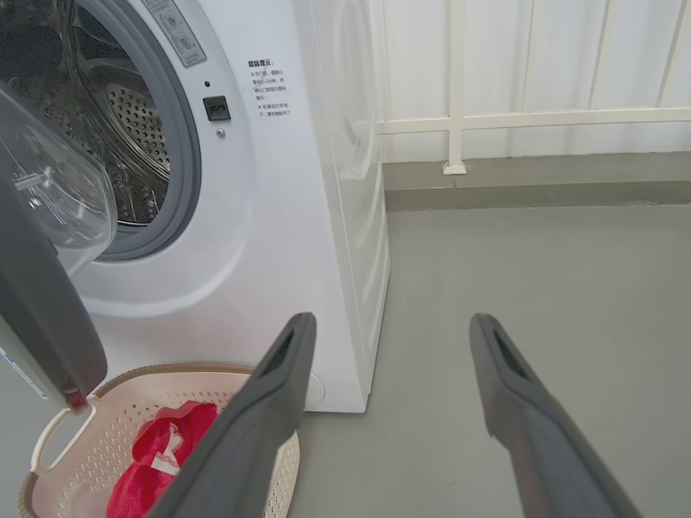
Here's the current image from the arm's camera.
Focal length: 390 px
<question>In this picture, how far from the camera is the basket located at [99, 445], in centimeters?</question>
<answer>54.2</answer>
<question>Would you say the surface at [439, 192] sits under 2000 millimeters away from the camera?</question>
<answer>yes</answer>
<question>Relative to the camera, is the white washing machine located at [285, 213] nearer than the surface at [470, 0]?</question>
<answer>yes</answer>
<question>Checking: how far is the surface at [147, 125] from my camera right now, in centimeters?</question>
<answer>84.2</answer>
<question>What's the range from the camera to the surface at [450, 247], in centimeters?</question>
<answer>105.1</answer>
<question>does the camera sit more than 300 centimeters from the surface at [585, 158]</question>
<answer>no</answer>
